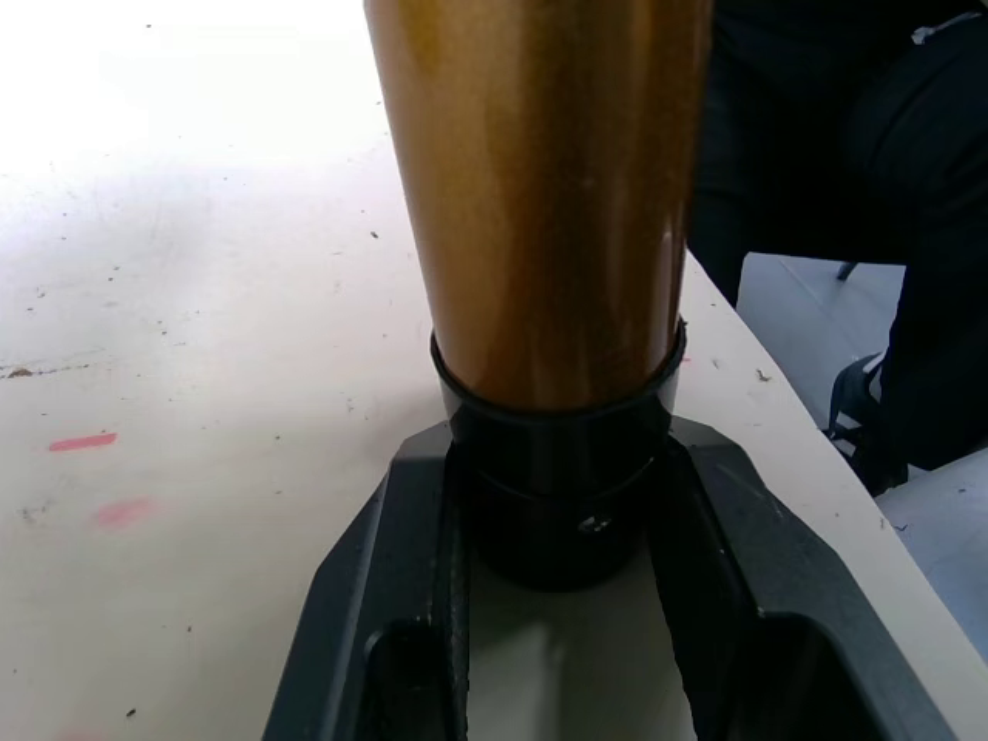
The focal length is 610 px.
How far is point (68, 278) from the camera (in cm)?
15.1
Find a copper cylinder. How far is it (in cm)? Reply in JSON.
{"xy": [581, 240], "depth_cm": 5.5}
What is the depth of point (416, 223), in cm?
6.2
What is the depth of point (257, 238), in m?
0.163
